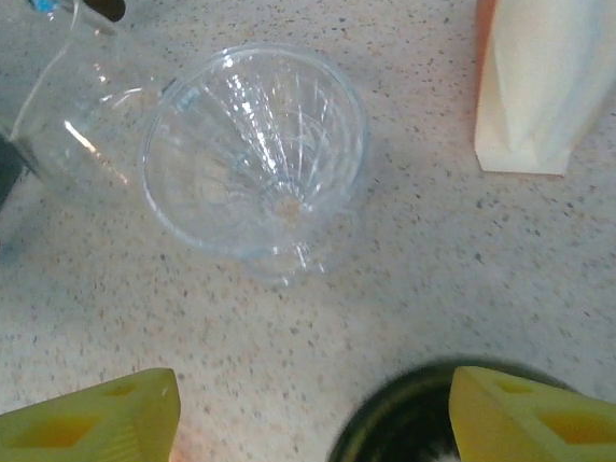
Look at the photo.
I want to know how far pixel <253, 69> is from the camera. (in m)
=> Roughly 0.21m.
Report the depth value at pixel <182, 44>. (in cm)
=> Roughly 32cm.
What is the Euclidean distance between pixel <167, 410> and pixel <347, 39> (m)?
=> Roughly 0.28m.
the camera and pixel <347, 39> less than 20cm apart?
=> No.
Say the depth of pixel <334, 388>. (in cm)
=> Roughly 23cm.
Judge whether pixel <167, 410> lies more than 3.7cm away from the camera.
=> Yes.
